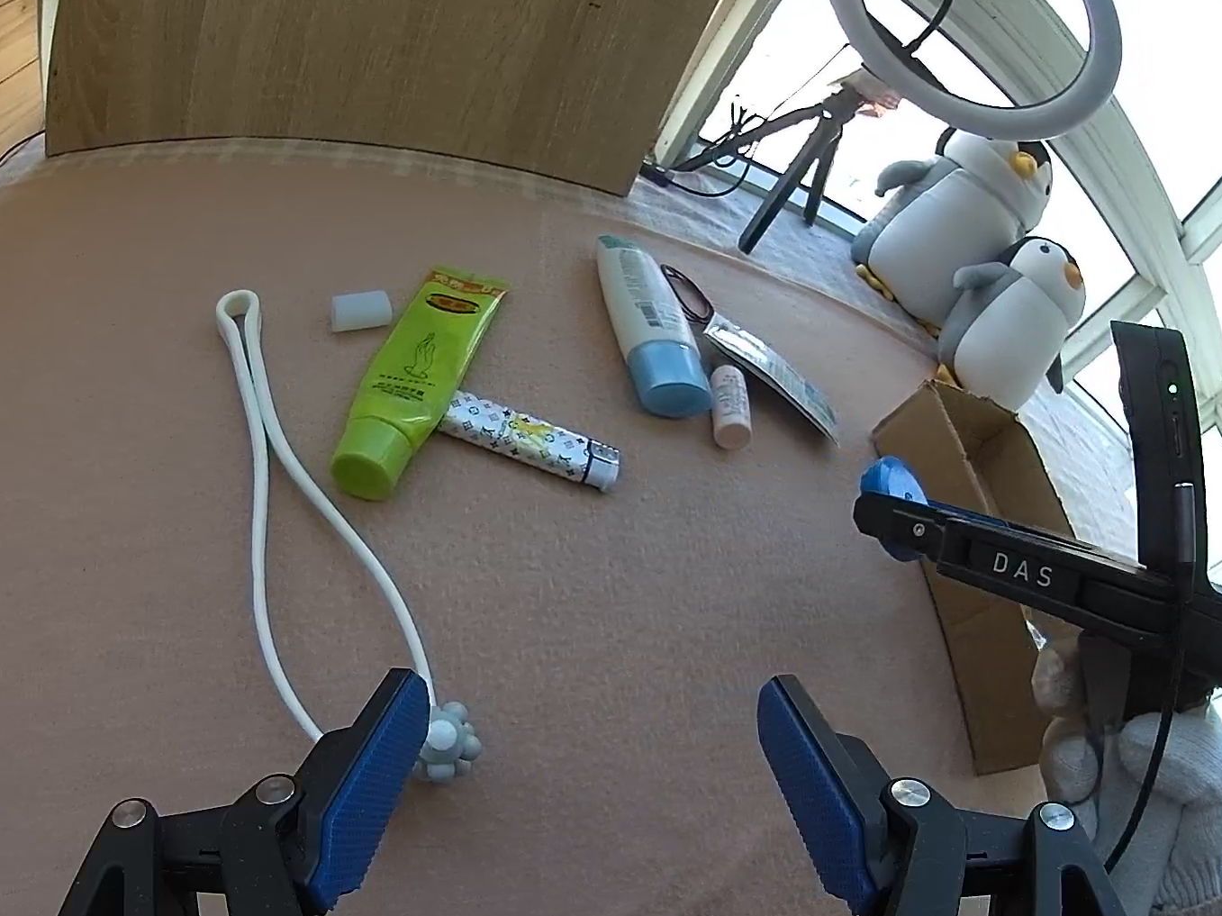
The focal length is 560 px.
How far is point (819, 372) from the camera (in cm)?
37.5
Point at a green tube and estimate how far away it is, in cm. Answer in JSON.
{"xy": [402, 399], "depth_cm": 21.2}
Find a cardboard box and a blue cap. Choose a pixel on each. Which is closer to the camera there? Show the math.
Cardboard box: at (978, 439), depth ≈ 39.7 cm
Blue cap: at (668, 375), depth ≈ 26.7 cm
Comparison: 26.7 < 39.7
Closer: blue cap
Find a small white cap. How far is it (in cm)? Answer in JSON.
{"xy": [357, 310], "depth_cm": 23.6}
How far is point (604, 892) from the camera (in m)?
0.171
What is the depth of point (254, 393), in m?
0.198
